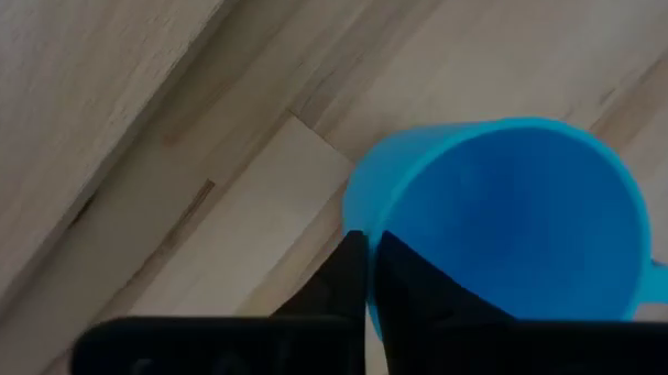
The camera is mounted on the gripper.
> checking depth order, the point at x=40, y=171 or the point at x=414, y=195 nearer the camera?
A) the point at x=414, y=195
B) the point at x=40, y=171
B
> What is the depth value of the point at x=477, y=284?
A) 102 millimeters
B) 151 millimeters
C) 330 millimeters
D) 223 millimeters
B
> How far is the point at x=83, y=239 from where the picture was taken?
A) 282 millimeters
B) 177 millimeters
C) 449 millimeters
B
